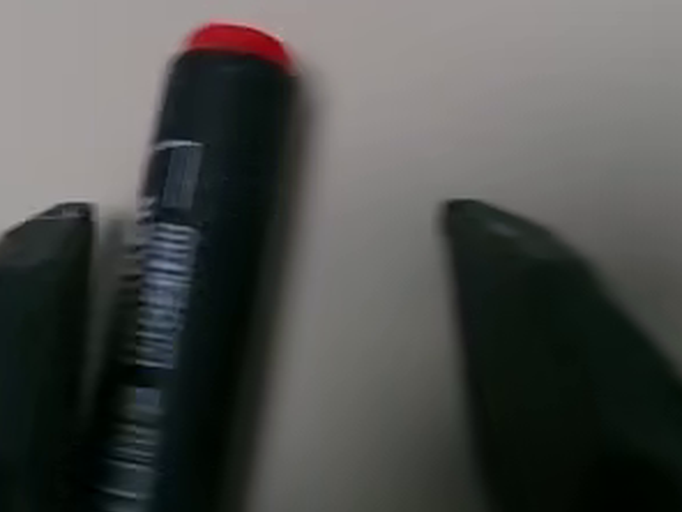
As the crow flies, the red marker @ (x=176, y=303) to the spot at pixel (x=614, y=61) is 0.070 m.
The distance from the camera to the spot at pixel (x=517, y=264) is 0.100 m.
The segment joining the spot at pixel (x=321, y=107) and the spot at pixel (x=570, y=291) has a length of 0.047 m.
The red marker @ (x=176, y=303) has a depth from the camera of 0.104 m.
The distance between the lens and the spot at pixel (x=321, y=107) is 0.128 m.
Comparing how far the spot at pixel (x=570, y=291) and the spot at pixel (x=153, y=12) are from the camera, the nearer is the spot at pixel (x=570, y=291).
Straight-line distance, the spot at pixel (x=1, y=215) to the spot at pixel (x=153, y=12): 0.038 m.
